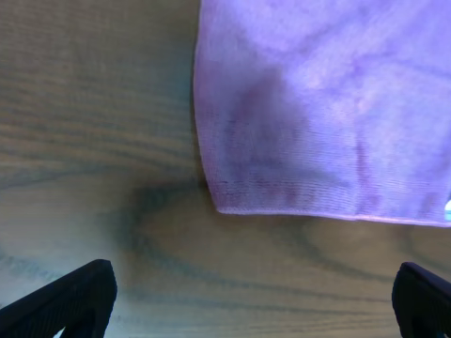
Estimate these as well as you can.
Which way and how far, horizontally and vertically, to line the fingers up with the purple cloth at (341,89)? (in centimeters) Reply in plain English.
=> Just 7.3 cm to the right and 2.3 cm up.
Estimate how far from the lens the purple cloth at (341,89) is. (in centimeters) Reply in plain English.
=> Looks like 24.3 cm.
